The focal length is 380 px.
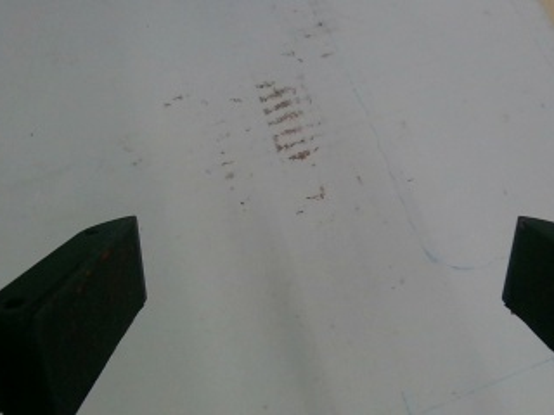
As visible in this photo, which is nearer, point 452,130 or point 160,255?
point 160,255

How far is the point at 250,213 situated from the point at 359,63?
6.24 inches

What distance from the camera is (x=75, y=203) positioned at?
0.265 m

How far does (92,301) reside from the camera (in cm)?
7.2

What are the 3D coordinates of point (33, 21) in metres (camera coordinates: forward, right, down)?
(0.307, -0.197, -0.151)

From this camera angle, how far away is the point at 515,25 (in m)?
0.333

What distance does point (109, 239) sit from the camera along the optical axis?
81 mm

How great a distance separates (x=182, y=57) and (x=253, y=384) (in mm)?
249

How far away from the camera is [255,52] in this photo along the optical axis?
30.9 centimetres

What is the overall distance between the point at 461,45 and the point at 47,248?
14.33 inches

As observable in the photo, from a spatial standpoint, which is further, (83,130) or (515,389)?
(83,130)

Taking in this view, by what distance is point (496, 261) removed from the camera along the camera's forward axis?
26.8cm

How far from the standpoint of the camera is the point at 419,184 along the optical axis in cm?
28.3

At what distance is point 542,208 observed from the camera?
28.2 centimetres

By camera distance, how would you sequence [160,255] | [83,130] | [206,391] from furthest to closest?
[83,130] → [160,255] → [206,391]

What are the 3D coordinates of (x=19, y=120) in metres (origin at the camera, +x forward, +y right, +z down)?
(0.281, -0.190, -0.065)

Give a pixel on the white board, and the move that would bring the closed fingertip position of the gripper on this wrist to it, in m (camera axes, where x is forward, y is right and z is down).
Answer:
[182, 130], offset (0.173, -0.083, -0.064)

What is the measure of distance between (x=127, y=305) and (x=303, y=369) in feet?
0.595
